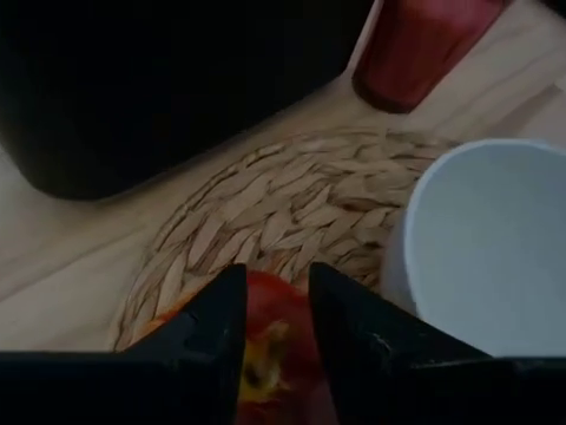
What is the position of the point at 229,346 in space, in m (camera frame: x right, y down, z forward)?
(-0.010, 0.024, 0.066)

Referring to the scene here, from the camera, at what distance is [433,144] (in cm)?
29.8

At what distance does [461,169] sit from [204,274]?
13.7 cm

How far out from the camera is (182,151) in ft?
0.726

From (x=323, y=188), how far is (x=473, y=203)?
86 millimetres

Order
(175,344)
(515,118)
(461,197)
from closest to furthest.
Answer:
(175,344), (461,197), (515,118)

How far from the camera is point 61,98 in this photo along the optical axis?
142 millimetres

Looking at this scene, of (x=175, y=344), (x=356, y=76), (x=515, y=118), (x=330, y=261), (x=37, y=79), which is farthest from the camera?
(x=515, y=118)

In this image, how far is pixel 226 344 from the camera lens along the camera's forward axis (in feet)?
0.207

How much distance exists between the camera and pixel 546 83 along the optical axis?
390mm

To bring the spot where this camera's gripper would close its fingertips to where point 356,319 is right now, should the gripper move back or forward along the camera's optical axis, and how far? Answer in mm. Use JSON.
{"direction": "back", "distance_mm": 36}

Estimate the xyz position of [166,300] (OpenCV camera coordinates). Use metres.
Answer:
(-0.059, 0.045, 0.189)

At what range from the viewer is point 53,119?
0.149 metres

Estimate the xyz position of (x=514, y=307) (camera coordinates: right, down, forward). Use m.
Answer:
(0.123, 0.051, 0.213)

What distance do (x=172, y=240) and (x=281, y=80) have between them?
0.119m

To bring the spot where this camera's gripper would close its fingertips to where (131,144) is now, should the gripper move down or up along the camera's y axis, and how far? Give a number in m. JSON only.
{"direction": "up", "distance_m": 0.054}

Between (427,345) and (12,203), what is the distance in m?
0.226

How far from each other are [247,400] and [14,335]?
0.452 ft

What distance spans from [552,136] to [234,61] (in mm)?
298

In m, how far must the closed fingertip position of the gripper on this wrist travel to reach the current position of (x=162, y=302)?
0.103

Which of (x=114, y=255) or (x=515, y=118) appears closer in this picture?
(x=114, y=255)

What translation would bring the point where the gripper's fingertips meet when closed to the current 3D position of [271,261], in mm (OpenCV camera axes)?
(-7, 7, 106)

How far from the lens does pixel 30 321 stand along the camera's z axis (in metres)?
0.176

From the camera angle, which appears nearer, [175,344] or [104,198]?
[175,344]

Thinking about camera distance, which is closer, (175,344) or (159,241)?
(175,344)

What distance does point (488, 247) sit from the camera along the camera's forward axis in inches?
8.59

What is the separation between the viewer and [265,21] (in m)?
0.188
